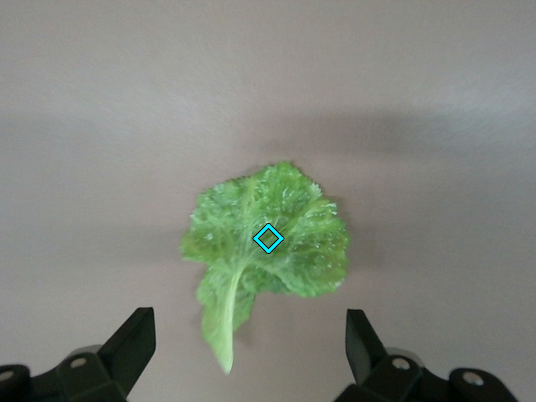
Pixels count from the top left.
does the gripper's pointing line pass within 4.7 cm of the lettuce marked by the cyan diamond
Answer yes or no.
Yes.
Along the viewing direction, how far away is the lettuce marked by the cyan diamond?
Approximately 25.2 cm.
